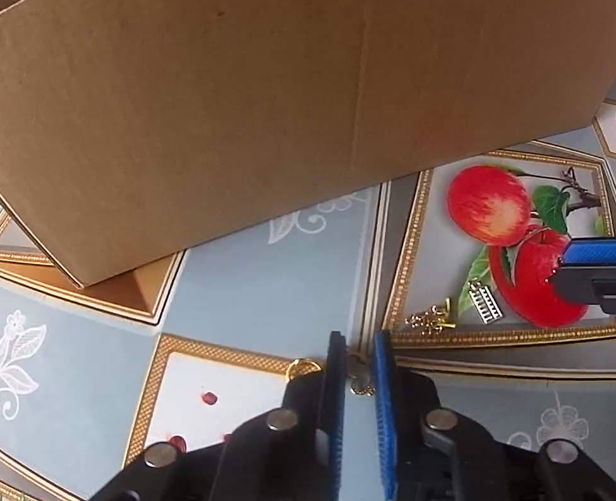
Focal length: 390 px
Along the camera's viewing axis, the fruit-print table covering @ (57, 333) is 13.5 cm out.
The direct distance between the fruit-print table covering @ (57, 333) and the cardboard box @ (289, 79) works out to 13.2 cm.
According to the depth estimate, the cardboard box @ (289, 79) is 10.4 cm from the camera.
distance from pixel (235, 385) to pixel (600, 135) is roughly 24.5 cm
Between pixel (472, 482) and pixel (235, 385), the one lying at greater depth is pixel (235, 385).
